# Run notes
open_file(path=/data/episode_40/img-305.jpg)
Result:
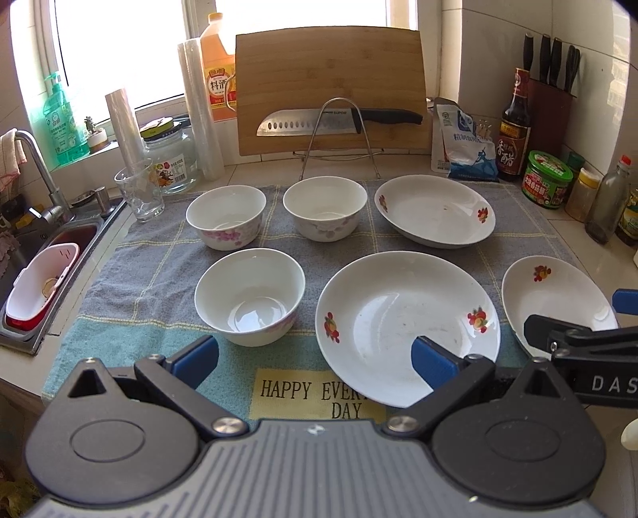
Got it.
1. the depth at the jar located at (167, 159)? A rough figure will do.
49 centimeters.
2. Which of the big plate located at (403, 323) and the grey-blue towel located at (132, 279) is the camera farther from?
The grey-blue towel.
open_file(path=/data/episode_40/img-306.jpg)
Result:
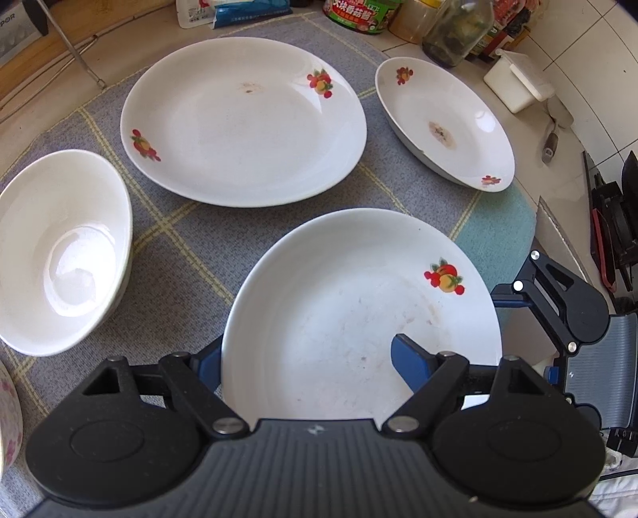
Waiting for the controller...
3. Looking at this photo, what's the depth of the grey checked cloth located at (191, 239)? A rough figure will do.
18 centimeters.
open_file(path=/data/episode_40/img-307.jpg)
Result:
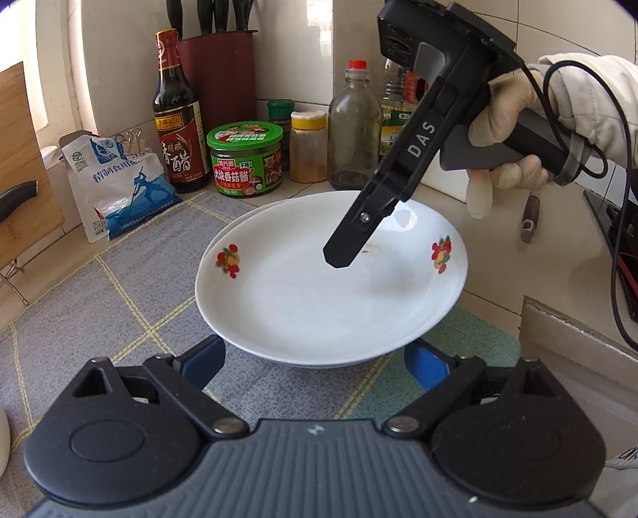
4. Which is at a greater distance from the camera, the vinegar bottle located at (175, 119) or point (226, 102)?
Point (226, 102).
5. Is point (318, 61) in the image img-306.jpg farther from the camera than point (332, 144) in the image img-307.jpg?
No.
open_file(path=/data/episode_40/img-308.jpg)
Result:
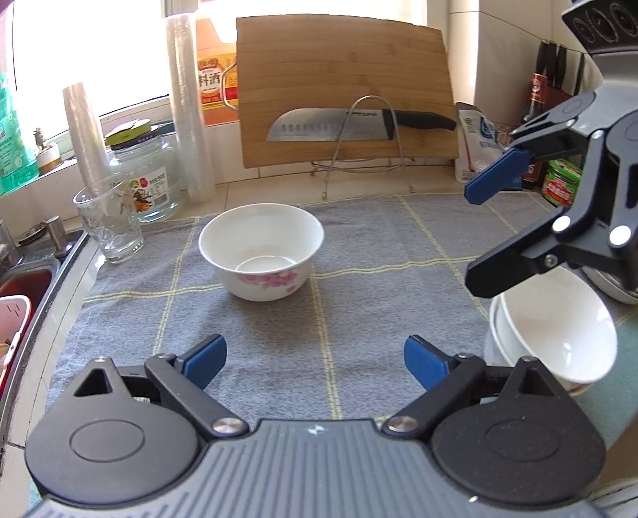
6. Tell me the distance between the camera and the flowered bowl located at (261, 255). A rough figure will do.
31 centimeters.
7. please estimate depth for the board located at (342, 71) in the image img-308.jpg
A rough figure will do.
38 centimeters.
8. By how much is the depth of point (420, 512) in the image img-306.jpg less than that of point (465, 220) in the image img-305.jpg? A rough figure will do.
37 centimeters.
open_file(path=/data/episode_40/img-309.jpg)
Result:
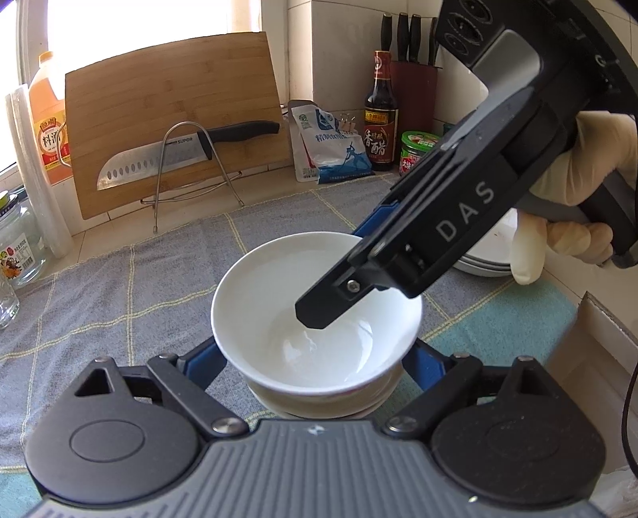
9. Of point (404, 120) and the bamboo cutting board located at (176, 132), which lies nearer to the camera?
The bamboo cutting board located at (176, 132).
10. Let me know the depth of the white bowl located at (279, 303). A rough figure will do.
18 centimeters.
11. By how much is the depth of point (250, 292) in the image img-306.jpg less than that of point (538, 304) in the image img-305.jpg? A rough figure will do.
15 centimeters.
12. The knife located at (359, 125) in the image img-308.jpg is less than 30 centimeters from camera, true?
No.
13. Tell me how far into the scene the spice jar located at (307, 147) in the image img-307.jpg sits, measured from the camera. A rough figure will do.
38 centimeters.
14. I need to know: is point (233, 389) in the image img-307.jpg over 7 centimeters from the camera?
Yes.
